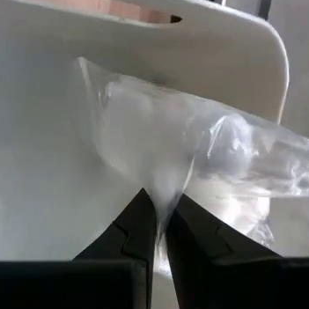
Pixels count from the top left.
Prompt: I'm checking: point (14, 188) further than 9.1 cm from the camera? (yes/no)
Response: Yes

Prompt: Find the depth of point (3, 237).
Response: 15.1 cm

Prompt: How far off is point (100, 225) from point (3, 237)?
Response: 5.5 cm

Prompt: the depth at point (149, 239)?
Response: 6.9 cm

